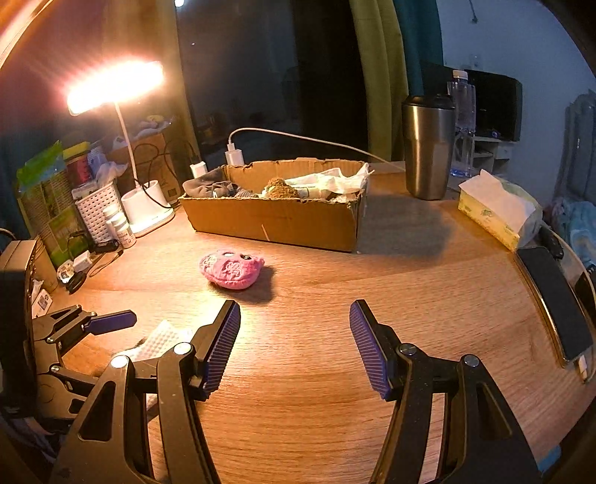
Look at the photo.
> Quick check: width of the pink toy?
I'd put it at 4.0 centimetres.
